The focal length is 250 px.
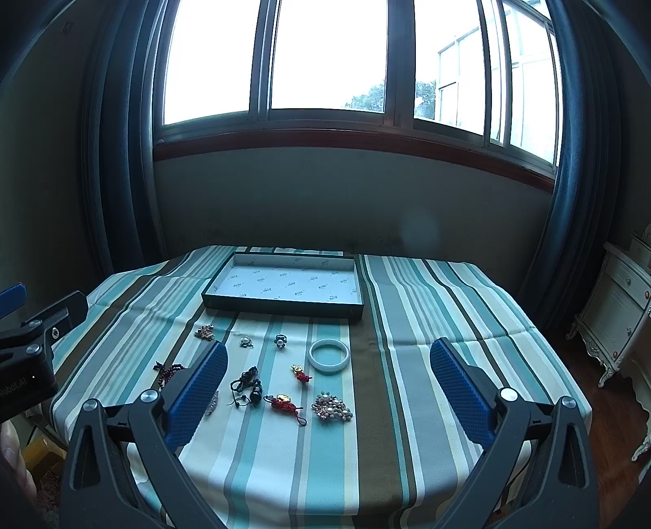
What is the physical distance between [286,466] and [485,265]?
125.5 cm

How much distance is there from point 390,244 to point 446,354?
99.9 centimetres

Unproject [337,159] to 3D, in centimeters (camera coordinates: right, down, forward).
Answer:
(3.3, -43.3, 88.3)

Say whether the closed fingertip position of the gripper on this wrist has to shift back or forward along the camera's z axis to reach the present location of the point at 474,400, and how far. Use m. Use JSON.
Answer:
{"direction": "back", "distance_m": 0.061}

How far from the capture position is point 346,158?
882 millimetres

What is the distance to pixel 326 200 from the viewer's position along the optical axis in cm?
96.5

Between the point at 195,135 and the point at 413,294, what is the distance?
3.400 feet

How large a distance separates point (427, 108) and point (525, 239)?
0.844 meters

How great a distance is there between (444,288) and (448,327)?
0.560 ft

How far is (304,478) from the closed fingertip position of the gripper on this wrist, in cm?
22.4

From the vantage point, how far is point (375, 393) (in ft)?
1.107

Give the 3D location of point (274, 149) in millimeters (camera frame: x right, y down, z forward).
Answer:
(-209, -476, 861)

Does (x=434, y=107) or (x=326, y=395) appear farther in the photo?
(x=434, y=107)

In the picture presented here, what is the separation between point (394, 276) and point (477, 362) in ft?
1.188

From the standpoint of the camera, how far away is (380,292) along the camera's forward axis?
22.99 inches

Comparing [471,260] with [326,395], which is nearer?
[326,395]

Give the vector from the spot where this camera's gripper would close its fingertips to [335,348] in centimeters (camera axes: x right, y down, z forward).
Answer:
(1.1, 9.4, 29.2)

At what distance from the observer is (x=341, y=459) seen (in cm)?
24.3

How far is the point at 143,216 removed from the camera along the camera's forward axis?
0.841 metres

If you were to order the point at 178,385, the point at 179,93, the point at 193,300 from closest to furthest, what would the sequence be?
1. the point at 178,385
2. the point at 193,300
3. the point at 179,93

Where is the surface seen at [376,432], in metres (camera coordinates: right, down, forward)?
(0.063, 0.212, 0.277)

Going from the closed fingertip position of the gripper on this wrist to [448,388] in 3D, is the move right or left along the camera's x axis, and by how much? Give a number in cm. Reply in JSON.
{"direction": "right", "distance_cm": 4.9}

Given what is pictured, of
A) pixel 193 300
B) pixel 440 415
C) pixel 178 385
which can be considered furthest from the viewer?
pixel 193 300

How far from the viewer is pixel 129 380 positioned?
29.2 centimetres

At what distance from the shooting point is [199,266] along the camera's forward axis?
27.00 inches

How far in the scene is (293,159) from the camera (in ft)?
2.900

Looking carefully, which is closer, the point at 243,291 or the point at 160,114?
the point at 243,291
